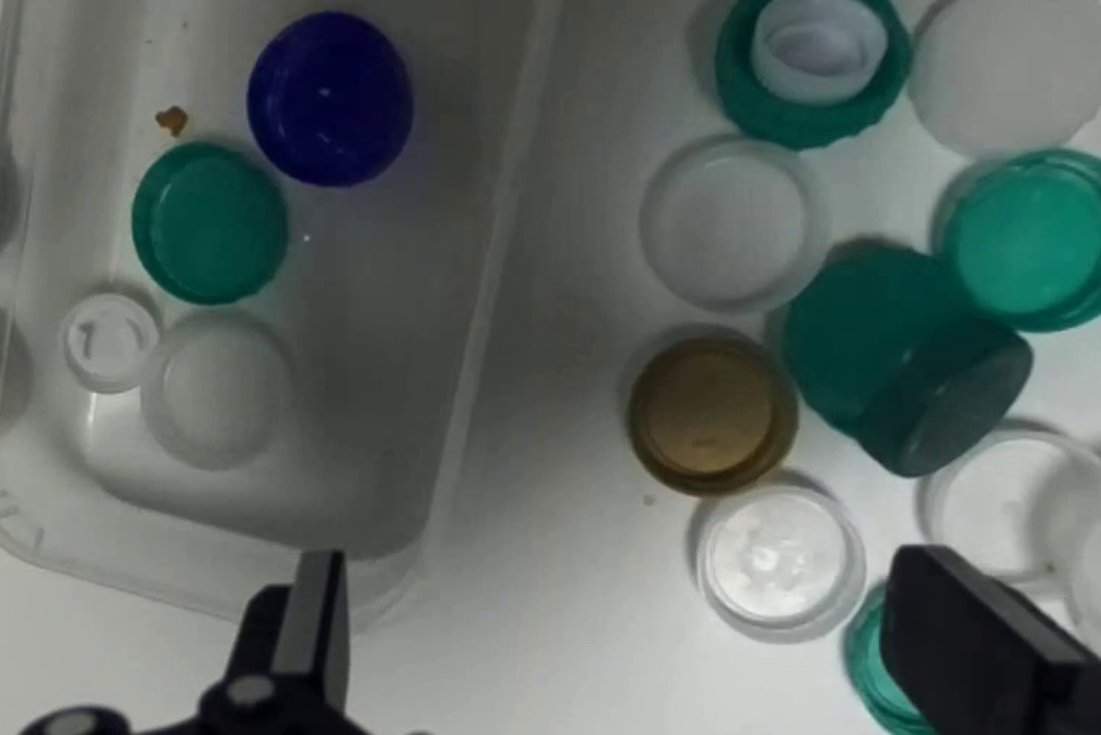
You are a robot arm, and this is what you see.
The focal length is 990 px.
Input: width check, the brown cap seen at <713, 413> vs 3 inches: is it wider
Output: no
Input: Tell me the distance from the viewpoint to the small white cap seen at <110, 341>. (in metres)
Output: 0.264 metres
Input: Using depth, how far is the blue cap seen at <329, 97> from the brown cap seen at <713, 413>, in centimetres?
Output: 12.3 centimetres
